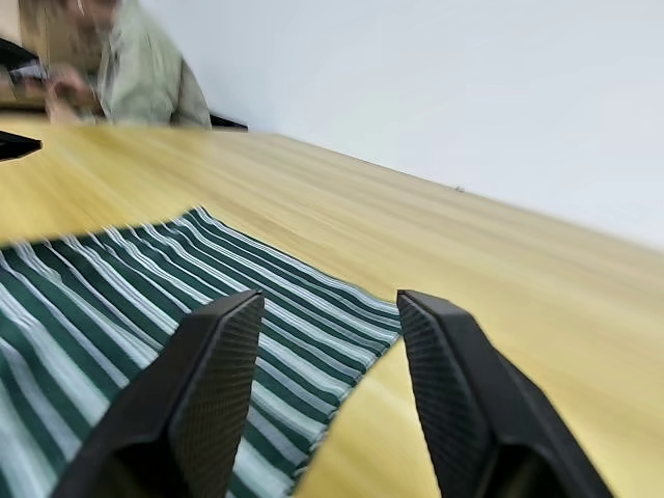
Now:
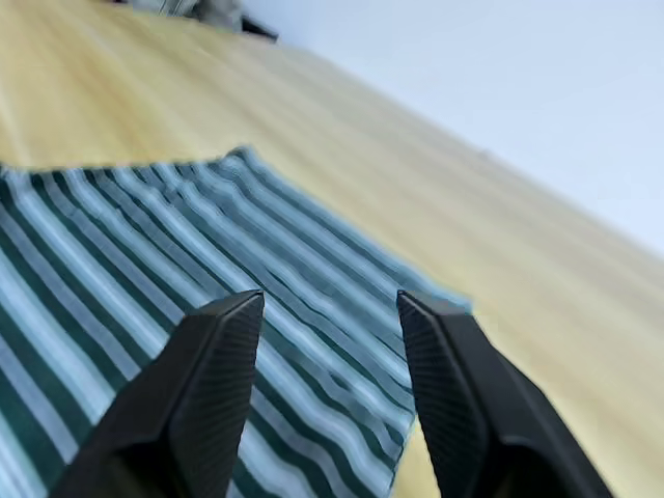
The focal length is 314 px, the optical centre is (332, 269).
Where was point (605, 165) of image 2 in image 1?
[578, 175]
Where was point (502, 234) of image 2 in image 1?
[492, 262]
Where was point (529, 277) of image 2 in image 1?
[531, 302]
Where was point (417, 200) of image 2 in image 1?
[395, 245]
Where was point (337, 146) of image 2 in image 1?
[308, 209]
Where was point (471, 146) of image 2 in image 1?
[443, 184]
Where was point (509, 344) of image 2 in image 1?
hidden
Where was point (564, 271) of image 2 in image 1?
[568, 288]
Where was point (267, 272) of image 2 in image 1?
hidden
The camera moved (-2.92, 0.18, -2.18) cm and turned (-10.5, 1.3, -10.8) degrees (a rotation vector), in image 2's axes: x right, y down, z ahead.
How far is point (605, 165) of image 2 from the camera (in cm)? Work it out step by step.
In image 1: (578, 175)
Lens distortion: small
Without the rotation = (578, 175) rotated by (10.5, -1.3, 10.8) degrees = (600, 162)
Disparity in x = 600 − 605 = -5 px, too small to triangulate
Depth by eye ≈ 59.2 cm
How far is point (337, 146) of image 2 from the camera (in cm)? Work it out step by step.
In image 1: (308, 209)
Lens distortion: small
Without the rotation = (308, 209) rotated by (10.5, -1.3, 10.8) degrees = (317, 142)
Disparity in x = 317 − 337 = -20 px
Pixels from centre = 317 − 332 = -15 px
Depth = (focal length × move right − pixels from centre × move ahead) ÷ disparity = (314 × (-2.92) − (-15) × (-2.18)) ÷ (-20) = (-916.88 − 32.7) ÷ (-20) = -949.58 ÷ (-20) = 47.5 cm
